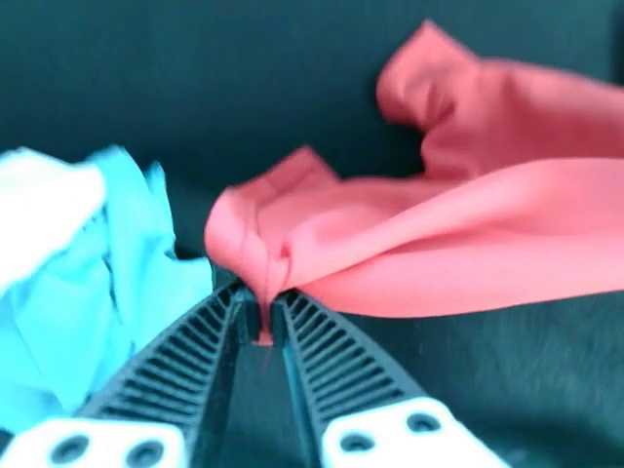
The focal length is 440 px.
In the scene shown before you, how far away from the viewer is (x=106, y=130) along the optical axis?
14.31 inches

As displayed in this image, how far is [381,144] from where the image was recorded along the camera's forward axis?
34.0 cm

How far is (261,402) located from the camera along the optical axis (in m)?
0.34

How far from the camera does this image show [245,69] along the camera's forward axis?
1.213 ft

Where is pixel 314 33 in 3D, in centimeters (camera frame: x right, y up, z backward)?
(1.1, 16.1, -36.9)

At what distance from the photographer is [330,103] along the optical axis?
1.173 ft

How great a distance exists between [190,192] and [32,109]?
15.1 centimetres

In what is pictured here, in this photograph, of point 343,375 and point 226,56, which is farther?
point 226,56

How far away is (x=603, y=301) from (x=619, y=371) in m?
0.04

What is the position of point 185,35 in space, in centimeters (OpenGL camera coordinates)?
(-9.4, 15.7, -36.3)

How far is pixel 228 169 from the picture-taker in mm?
360

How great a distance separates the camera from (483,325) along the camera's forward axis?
1.000 ft

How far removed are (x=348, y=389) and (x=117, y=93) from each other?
0.35 metres

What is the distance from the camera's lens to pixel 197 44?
36.5 centimetres

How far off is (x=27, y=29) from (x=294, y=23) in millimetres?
216

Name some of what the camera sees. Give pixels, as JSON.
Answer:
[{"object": "teal shirt", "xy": [107, 253]}]
